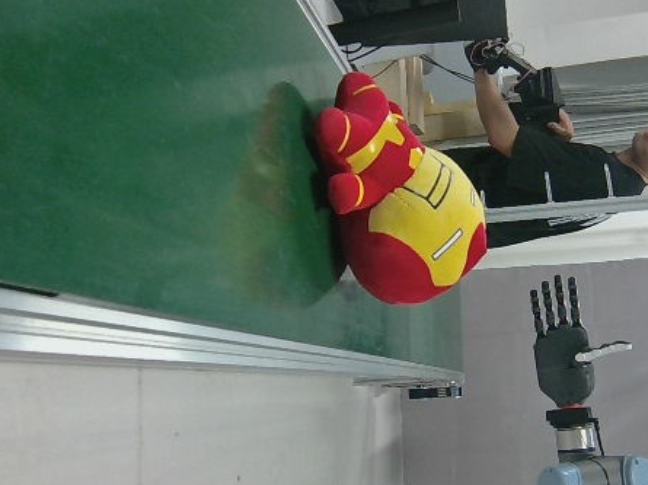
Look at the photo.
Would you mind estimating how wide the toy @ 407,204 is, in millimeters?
104 millimeters
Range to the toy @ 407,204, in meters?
The depth is 0.528 meters.
